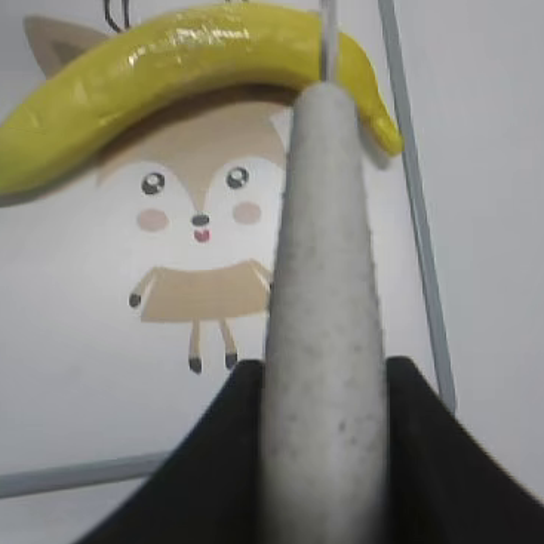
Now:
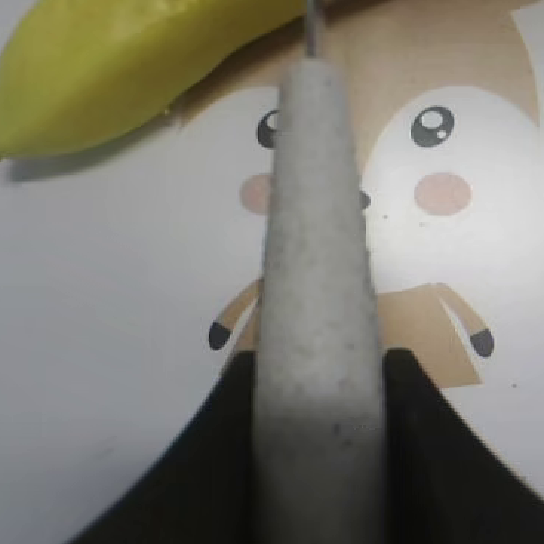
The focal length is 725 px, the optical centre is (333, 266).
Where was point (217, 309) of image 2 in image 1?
[132, 285]
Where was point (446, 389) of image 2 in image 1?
[261, 311]
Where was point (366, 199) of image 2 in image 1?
[207, 217]
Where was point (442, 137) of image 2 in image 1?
[243, 183]
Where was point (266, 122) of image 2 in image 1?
[146, 180]
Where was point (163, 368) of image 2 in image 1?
[101, 321]
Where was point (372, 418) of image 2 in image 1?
moved
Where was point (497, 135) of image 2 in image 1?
[271, 180]
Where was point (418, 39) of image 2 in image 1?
[224, 133]
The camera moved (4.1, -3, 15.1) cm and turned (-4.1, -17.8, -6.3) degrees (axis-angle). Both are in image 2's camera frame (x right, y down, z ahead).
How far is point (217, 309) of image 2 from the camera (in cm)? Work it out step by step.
Same point in image 1: (132, 285)
Lens distortion: small
Without the rotation = (132, 285) rotated by (4.1, 17.8, 6.3) degrees = (364, 224)
Parallax in x = 364 - 217 = 147 px
Pixels from centre = 364 - 333 = 31 px
Depth = (focal length * move right - pixels from centre * move ahead) / parallax = (725 * 4.1 - 31 * 15.1) / 147 = (2972.5 - 468.1) / 147 = 2504.4 / 147 = 17.0 cm
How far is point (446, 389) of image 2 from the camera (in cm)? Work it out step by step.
Same point in image 1: (261, 311)
Lens distortion: small
Without the rotation = (261, 311) rotated by (4.1, 17.8, 6.3) degrees = (487, 263)
Parallax in y = 263 - 389 = -126 px
Pixels from centre = 263 - 266 = -3 px
Depth = (focal length * move down - pixels from centre * move ahead) / parallax = (725 * (-3) - (-3) * 15.1) / (-126) = (-2175 - (-45.3)) / (-126) = -2129.7 / (-126) = 16.9 cm
